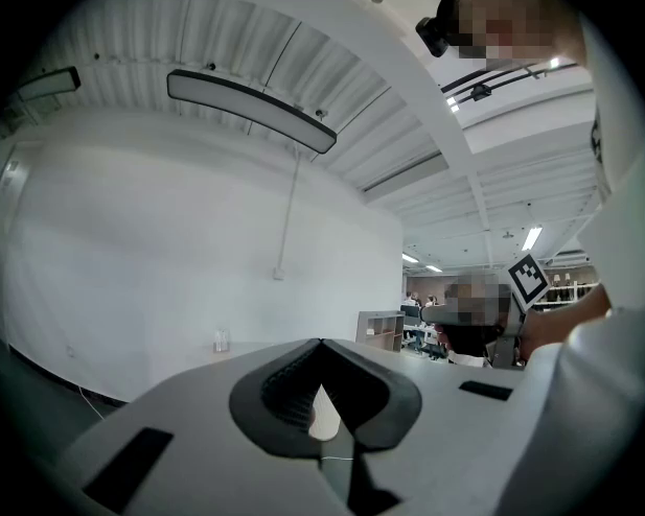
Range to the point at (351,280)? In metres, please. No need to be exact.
1.8 m
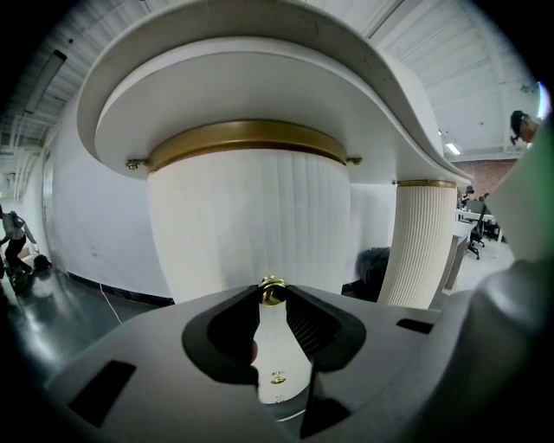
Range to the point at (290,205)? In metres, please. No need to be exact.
0.1 m
